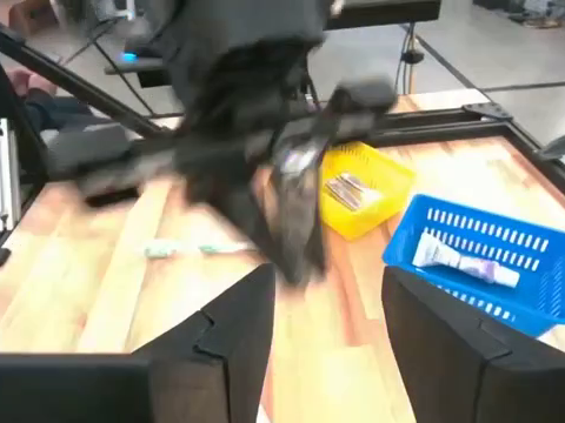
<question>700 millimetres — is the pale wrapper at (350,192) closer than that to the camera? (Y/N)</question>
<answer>Y</answer>
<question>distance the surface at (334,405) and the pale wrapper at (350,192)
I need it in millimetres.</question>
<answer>The distance is about 263 millimetres.</answer>
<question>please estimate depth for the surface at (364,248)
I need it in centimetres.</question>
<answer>42.7 centimetres, roughly.</answer>
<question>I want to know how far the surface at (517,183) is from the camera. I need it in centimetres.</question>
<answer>Depth: 49.2 centimetres.</answer>
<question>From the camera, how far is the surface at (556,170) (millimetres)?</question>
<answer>The depth is 479 millimetres.</answer>
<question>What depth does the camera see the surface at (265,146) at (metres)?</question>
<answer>Roughly 0.204 metres.</answer>
